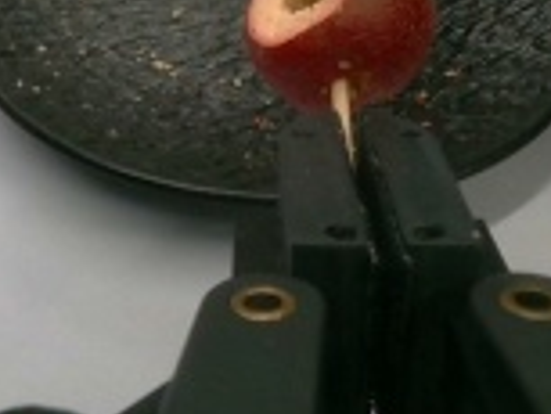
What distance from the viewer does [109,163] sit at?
0.200 m

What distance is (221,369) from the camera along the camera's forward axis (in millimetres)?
65

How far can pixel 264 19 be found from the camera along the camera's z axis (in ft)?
0.485

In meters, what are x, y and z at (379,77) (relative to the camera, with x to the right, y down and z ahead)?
(0.019, -0.024, 0.141)

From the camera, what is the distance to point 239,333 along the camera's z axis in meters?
0.070

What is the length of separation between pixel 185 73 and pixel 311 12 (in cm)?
11.3

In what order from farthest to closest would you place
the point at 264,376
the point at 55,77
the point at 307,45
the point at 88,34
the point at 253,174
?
the point at 88,34, the point at 55,77, the point at 253,174, the point at 307,45, the point at 264,376

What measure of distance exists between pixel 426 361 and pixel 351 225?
0.016 metres

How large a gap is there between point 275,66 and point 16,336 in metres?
0.097

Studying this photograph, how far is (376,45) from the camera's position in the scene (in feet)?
0.450

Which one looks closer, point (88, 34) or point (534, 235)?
point (534, 235)

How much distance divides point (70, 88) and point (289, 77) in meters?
0.107

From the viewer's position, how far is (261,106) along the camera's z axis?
0.239 m

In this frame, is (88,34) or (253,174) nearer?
(253,174)

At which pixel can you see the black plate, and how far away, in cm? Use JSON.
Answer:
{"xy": [99, 41], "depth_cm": 25.3}

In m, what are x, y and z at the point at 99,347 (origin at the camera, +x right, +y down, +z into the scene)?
(-0.042, 0.033, 0.191)

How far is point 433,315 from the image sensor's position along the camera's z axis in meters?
0.080

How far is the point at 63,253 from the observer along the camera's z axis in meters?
0.209
